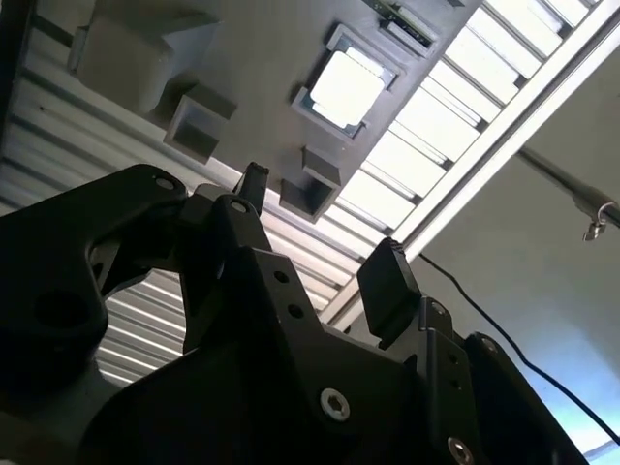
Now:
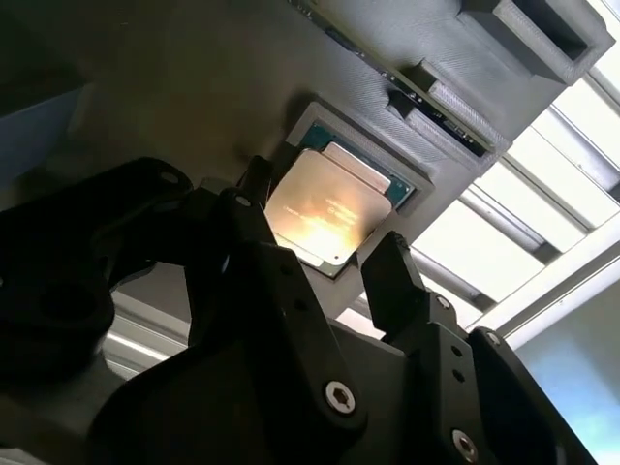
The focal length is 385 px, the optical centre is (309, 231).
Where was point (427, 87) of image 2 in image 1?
[397, 9]
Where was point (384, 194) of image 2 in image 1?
[379, 77]
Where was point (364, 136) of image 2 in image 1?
[367, 43]
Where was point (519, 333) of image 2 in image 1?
[471, 184]
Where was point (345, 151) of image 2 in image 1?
[357, 52]
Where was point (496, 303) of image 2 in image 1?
[454, 162]
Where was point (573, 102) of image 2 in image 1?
[481, 22]
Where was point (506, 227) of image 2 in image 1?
[453, 105]
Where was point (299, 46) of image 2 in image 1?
out of view
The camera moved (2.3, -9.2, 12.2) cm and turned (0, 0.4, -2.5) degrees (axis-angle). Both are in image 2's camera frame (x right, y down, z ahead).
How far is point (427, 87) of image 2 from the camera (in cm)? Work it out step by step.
Same point in image 1: (397, 9)
Lens distortion: small
Without the rotation = (397, 9) rotated by (0, -0.4, 2.5) degrees = (404, 13)
Parallax in y = 13 - 87 = -74 px
Pixels from centre = 13 - 231 = -218 px
Depth = (focal length * move down - pixels from centre * move ahead) / parallax = (385 * (-9.2) - (-218) * 12.2) / (-74) = (-3542 - (-2659.6)) / (-74) = -882.4 / (-74) = 11.9 cm
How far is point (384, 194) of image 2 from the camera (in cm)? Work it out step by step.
Same point in image 1: (379, 77)
Lens distortion: small
Without the rotation = (379, 77) rotated by (0, -0.4, 2.5) degrees = (383, 80)
Parallax in y = 80 - 194 = -114 px
Pixels from centre = 80 - 231 = -151 px
Depth = (focal length * move down - pixels from centre * move ahead) / parallax = (385 * (-9.2) - (-151) * 12.2) / (-114) = (-3542 - (-1842.2)) / (-114) = -1699.8 / (-114) = 14.9 cm
